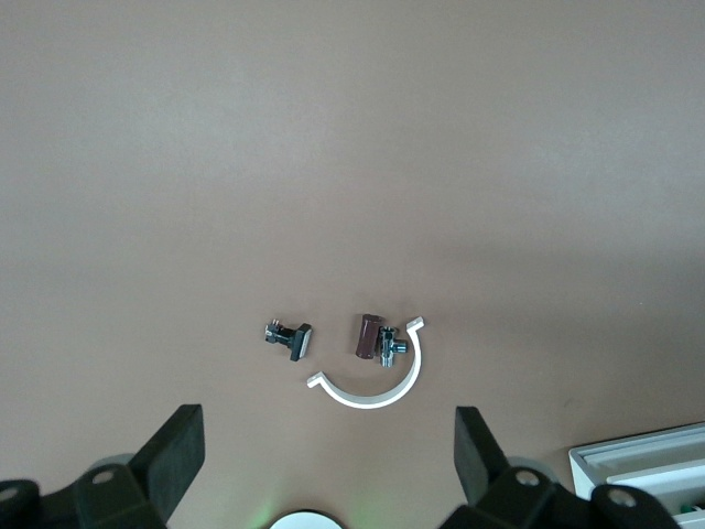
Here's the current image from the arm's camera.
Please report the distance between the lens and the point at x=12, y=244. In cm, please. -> 63.5
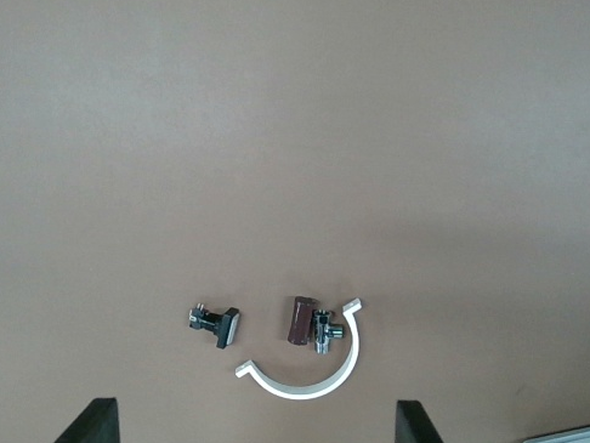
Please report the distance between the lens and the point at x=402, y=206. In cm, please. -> 62.8
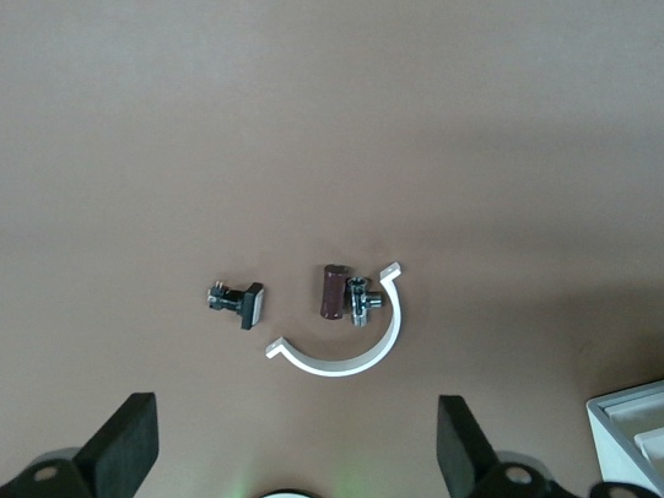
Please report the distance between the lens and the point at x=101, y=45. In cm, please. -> 49.9
